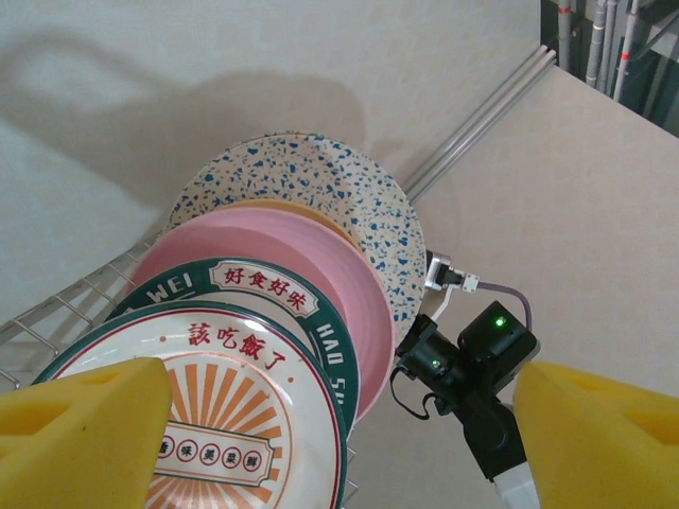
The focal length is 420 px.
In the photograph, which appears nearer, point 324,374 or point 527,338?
point 324,374

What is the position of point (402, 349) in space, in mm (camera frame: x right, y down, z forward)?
(66, 98, 422)

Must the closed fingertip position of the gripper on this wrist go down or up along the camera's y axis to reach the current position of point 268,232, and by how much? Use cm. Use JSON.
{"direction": "up", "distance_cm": 4.4}

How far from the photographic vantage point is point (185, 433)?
22.7 cm

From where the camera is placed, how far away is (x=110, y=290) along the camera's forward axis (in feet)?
1.904

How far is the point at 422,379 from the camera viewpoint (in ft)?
1.494

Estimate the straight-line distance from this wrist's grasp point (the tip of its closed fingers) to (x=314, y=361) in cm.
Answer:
17.3

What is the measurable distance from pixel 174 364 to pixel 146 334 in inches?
0.93

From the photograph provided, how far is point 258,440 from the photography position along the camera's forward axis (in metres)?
0.245

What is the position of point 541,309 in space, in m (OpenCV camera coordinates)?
(0.343, 0.095, 0.695)

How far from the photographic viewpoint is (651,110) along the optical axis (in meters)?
3.396

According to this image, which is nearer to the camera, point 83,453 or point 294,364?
point 83,453

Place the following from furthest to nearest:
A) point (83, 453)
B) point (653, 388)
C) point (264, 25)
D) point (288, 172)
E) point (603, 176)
1. point (603, 176)
2. point (653, 388)
3. point (264, 25)
4. point (288, 172)
5. point (83, 453)

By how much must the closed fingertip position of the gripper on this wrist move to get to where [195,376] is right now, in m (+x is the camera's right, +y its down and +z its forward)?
(-0.082, 0.042, 0.142)

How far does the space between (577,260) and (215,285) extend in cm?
62.9

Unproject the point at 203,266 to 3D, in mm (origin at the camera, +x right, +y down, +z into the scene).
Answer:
(-87, 9, 268)

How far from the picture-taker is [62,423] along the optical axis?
6.5 cm

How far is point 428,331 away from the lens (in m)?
0.415

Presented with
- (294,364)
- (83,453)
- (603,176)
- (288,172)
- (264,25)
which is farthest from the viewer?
(603,176)

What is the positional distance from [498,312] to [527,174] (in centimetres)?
39.8

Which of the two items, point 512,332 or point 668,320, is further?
point 668,320

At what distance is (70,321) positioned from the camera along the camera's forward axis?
1.907 ft

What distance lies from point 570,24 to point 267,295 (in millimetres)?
3535

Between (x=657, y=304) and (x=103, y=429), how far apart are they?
76.2cm

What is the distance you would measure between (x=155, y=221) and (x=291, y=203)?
26.6cm

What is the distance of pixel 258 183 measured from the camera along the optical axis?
388 mm

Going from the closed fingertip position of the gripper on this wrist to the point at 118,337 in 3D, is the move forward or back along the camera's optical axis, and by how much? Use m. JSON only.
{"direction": "forward", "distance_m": 0.119}
